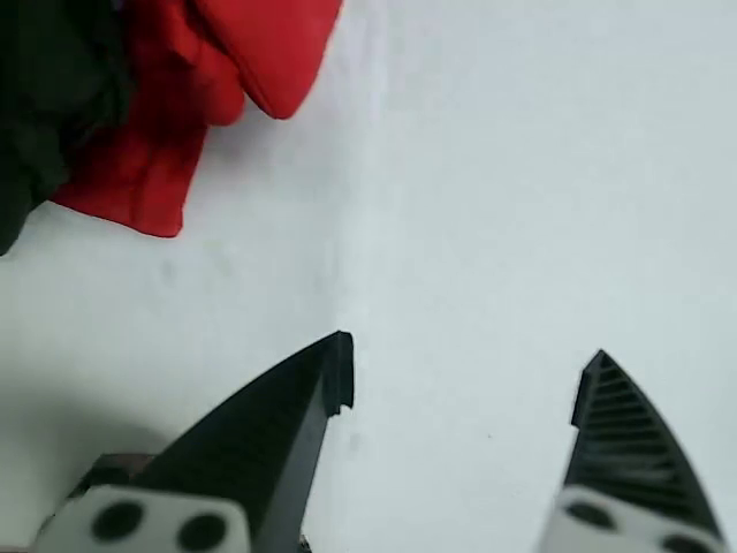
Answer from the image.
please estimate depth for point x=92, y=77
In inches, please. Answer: 5.0 inches.
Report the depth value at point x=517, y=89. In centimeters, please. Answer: 21.0 centimeters.
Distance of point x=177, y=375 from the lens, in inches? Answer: 9.3 inches.
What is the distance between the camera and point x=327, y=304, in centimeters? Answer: 23.1 centimeters.
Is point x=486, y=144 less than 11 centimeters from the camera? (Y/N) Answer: N.
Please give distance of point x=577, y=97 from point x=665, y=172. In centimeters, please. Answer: 5.2 centimeters.
